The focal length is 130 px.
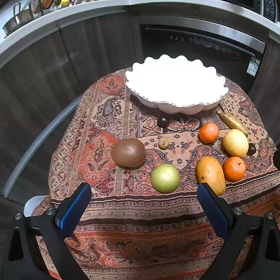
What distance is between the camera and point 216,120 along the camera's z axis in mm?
299

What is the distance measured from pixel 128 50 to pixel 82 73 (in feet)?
1.00

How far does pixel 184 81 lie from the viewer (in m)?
0.40

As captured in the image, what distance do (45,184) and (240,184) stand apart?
74.2 cm

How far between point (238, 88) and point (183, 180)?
429 millimetres

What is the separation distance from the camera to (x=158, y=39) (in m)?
0.52

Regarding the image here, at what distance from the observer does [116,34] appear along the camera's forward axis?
1.564 ft

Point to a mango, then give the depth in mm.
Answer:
(210, 174), 190 mm

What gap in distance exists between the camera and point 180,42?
18.71 inches

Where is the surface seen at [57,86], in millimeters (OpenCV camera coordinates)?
(-309, -206, 397)

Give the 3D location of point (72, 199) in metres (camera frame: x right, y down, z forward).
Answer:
(-0.049, 0.042, 0.079)

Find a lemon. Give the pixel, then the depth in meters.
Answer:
(236, 142), 0.209 meters

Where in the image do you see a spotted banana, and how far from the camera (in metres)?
(233, 122), 0.263 metres

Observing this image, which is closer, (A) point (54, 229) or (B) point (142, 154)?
(A) point (54, 229)

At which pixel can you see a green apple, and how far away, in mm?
(165, 178), 193 mm

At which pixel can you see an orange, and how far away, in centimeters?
(234, 168), 19.0 centimeters

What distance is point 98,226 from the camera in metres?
0.19

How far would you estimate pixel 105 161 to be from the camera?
0.27 meters

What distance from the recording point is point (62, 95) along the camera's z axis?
1.427 feet

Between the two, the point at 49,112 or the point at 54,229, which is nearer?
the point at 54,229

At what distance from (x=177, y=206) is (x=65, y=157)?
0.26 meters

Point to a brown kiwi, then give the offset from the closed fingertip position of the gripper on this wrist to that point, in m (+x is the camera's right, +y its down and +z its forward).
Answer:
(128, 153), offset (-0.022, -0.019, 0.091)

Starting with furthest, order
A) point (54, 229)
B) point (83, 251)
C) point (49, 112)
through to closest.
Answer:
point (49, 112)
point (83, 251)
point (54, 229)
